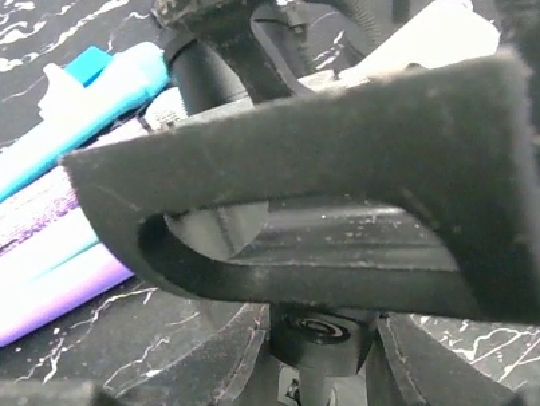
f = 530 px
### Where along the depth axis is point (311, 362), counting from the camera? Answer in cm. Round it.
11 cm.

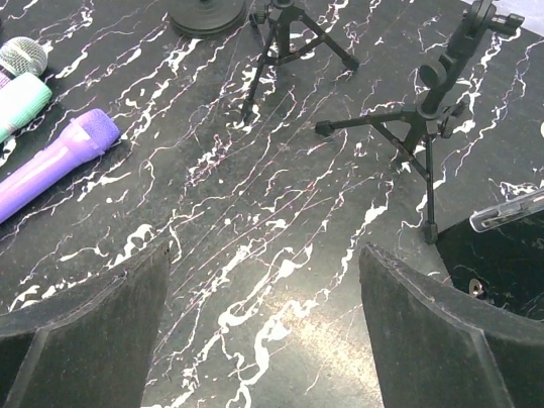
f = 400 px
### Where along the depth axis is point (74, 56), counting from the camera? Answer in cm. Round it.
52 cm.

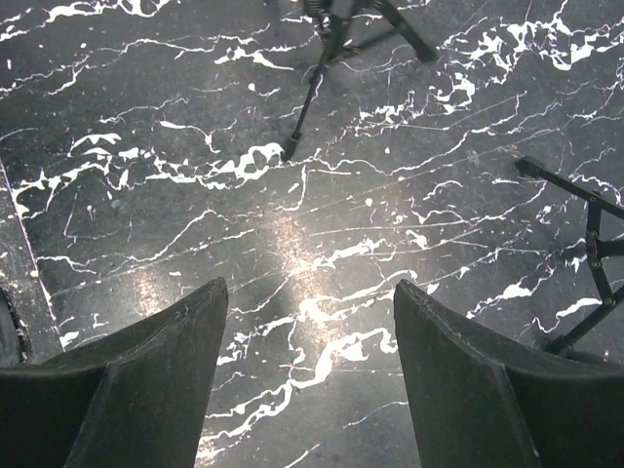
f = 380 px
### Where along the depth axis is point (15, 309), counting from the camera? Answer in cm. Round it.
28 cm.

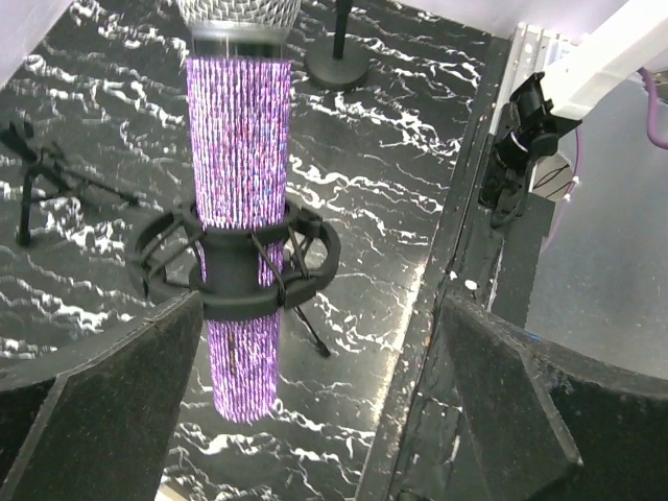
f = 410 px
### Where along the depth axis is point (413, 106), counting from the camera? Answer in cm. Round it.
67 cm.

